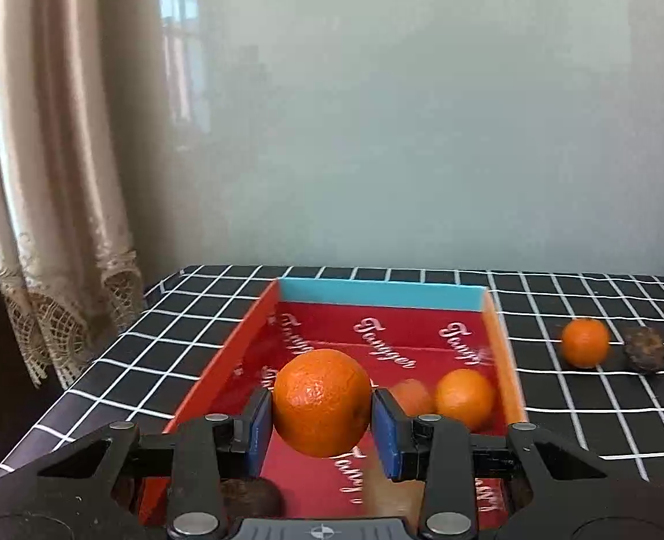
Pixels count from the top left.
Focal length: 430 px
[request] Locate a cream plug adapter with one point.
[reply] I don't see any cream plug adapter in this image.
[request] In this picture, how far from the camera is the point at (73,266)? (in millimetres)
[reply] Looks like 501 millimeters.
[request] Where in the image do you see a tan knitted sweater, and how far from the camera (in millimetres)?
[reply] I don't see any tan knitted sweater in this image.
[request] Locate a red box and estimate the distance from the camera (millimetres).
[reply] (384,294), 337 millimeters
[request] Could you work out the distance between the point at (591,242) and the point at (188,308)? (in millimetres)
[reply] Roughly 493 millimeters.
